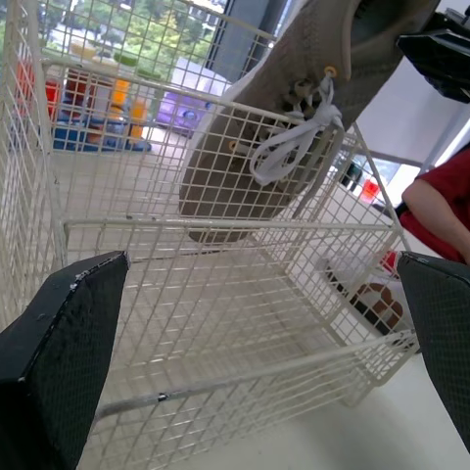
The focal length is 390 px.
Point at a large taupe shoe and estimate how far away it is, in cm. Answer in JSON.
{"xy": [337, 44], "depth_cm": 22.4}
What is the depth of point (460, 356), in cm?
7.3
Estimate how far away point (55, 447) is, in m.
0.06
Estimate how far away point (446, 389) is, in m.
0.08
